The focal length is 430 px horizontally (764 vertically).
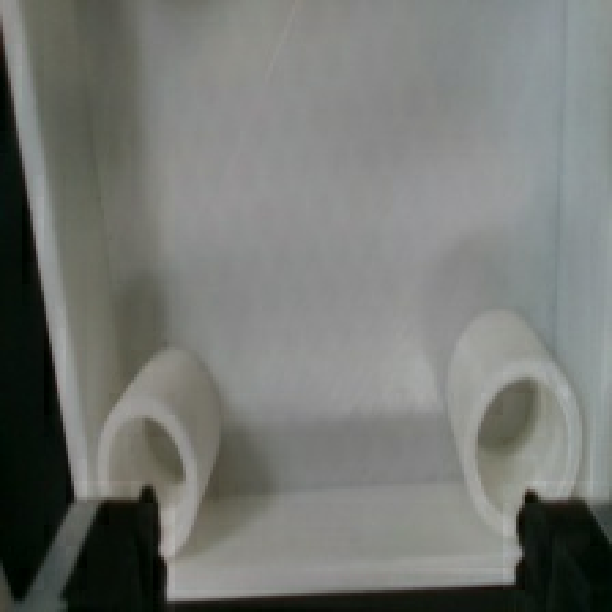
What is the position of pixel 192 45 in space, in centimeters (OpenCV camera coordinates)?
(-3.8, -4.6, 13.9)

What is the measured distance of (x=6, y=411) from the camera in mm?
168

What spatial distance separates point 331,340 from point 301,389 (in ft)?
0.050

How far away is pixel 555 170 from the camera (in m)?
0.138

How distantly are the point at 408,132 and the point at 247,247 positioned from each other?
0.190 feet

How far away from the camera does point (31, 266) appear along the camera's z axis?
157mm

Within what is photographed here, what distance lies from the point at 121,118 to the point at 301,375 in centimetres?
7.9

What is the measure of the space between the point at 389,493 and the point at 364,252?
1.96 inches

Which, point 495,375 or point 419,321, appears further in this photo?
point 419,321

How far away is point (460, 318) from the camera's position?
14.8 cm

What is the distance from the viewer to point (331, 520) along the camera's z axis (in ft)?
0.488

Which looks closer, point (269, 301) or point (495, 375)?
point (495, 375)

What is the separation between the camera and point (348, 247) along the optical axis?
0.480 feet

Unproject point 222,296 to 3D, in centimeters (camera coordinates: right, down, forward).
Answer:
(-3.1, -0.1, 15.3)

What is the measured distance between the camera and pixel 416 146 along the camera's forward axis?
5.48 inches

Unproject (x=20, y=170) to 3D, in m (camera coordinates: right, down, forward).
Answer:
(-0.102, -0.026, 0.152)

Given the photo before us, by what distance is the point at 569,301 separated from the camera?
13.8 cm

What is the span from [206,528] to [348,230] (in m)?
0.077

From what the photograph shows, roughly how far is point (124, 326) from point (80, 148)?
1.48 inches

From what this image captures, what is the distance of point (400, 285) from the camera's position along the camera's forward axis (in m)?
0.147
